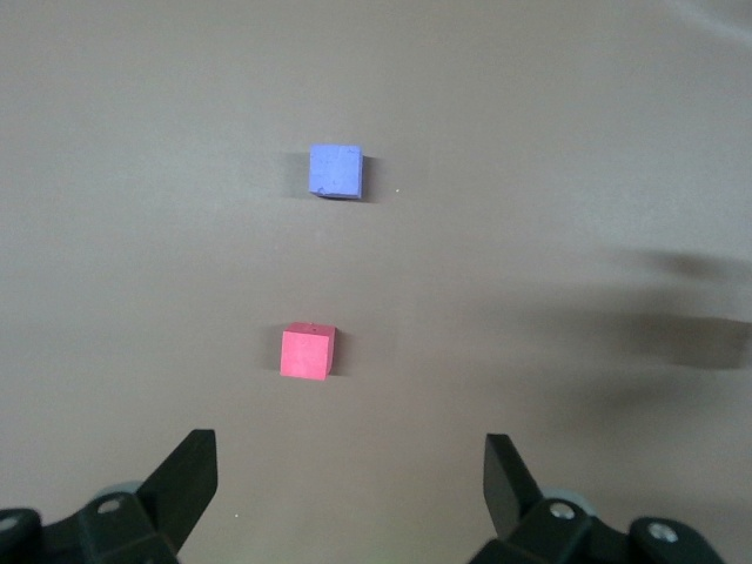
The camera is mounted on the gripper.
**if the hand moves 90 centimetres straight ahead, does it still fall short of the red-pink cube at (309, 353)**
no

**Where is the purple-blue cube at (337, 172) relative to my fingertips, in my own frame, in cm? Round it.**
left 4 centimetres, up 17 centimetres and forward 41 centimetres

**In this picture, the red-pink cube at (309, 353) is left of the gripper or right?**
left

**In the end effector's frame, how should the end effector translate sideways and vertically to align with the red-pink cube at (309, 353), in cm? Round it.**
left 8 centimetres and down 6 centimetres

